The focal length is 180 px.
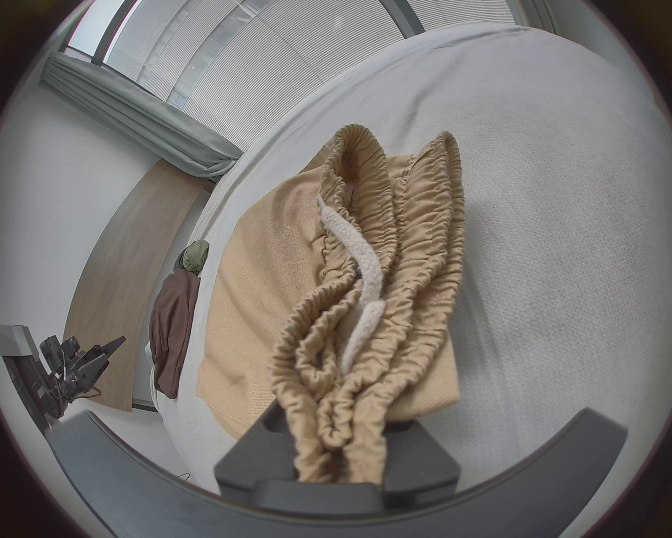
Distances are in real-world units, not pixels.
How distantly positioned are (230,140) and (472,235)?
1.510 metres

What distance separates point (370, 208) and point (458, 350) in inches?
3.52

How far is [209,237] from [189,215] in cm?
75.9

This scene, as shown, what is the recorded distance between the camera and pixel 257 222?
0.171m

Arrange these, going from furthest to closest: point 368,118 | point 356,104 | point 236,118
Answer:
1. point 236,118
2. point 356,104
3. point 368,118

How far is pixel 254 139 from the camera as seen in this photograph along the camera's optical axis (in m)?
1.026

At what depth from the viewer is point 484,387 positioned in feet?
0.179

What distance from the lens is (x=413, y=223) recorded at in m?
0.089

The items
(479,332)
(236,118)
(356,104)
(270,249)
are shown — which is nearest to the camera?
(479,332)

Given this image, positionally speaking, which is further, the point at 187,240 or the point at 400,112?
the point at 187,240

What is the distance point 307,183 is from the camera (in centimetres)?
14.6

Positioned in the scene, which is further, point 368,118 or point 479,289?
point 368,118

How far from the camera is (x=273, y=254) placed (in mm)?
140

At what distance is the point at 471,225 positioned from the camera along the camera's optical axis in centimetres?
8.4

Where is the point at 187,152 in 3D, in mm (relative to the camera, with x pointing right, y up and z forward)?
(-954, 751, 837)

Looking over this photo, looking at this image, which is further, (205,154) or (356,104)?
(205,154)

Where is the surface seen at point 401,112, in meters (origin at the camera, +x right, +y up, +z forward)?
(0.075, 0.177, 0.158)

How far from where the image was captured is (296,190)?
151 mm

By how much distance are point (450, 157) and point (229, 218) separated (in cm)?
46.1

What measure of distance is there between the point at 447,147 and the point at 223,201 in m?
0.647

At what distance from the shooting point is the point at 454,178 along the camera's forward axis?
3.26 inches

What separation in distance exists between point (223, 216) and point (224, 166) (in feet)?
2.930

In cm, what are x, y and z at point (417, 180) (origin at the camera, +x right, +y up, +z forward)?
(4.5, 4.9, 8.9)
